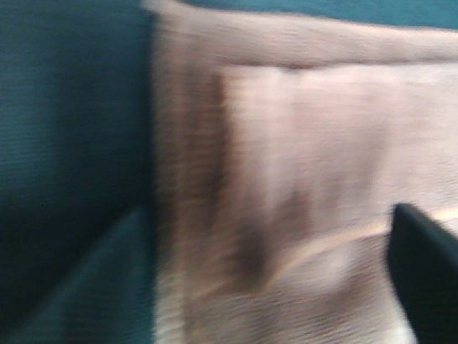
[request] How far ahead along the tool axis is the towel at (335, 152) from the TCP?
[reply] 0.031 metres
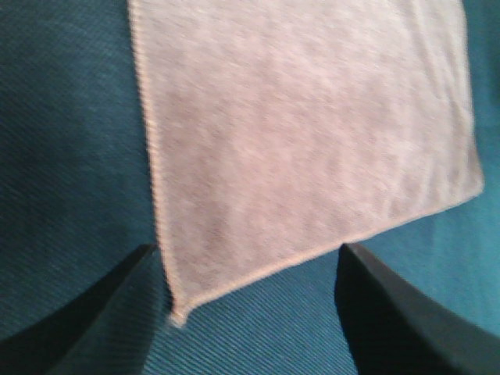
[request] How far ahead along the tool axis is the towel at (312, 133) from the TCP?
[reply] 0.109 metres
